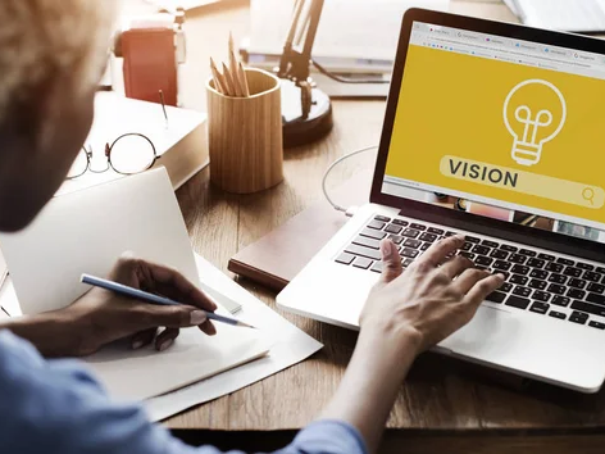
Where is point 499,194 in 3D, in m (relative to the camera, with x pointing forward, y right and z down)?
(1.14, 0.25, -0.04)

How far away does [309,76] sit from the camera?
1.59 meters

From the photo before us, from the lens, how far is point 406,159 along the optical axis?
118 centimetres

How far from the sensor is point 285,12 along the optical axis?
170 centimetres

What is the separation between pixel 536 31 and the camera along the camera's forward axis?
110 centimetres

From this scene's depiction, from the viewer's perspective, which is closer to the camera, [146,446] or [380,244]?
[146,446]

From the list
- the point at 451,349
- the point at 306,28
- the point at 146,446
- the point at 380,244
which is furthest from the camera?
the point at 306,28

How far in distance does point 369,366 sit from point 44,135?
1.31 feet

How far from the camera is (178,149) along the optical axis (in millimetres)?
1325

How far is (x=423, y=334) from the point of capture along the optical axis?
0.93 m

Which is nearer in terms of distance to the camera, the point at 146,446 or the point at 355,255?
the point at 146,446

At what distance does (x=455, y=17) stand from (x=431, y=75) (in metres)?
0.08

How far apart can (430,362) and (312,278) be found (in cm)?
18

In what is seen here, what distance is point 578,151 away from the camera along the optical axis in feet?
3.59

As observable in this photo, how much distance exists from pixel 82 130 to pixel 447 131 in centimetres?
56

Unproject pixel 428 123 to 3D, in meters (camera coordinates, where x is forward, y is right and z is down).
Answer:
(1.16, 0.16, -0.13)

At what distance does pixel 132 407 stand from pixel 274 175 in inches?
27.3

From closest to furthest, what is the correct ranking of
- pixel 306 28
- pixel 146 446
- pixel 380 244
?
1. pixel 146 446
2. pixel 380 244
3. pixel 306 28

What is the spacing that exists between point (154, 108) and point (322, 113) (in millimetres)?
273

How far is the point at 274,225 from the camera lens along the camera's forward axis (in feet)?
4.09

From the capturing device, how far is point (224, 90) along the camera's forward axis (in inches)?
50.0

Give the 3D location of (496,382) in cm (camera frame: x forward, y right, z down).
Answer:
(95, 21, 17)
